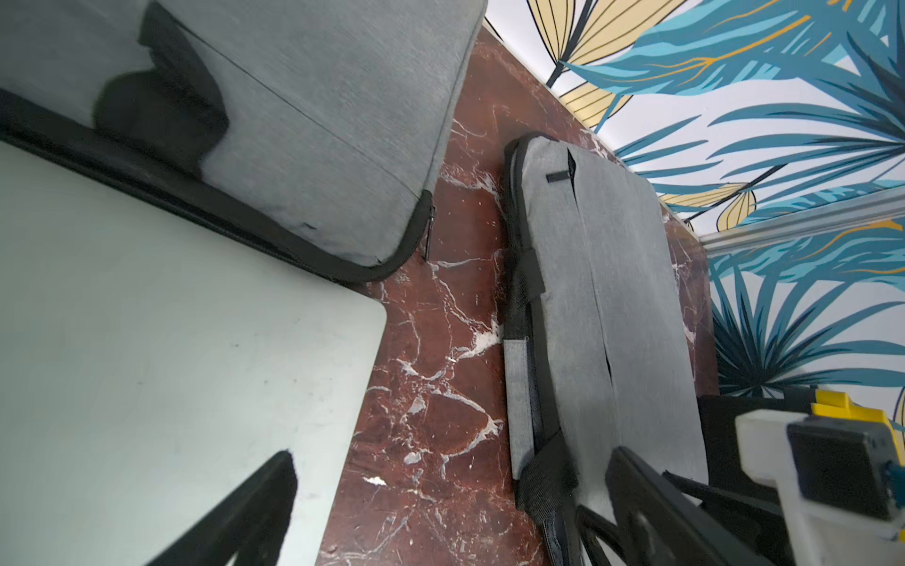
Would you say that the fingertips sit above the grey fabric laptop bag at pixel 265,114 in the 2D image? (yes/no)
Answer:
No.
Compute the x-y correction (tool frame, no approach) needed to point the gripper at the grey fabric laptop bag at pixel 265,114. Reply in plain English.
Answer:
Slide 3.9 inches left and 3.4 inches up.
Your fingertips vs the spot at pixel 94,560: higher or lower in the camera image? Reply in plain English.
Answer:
The fingertips are higher in the camera image.
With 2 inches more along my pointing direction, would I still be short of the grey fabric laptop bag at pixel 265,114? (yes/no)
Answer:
yes
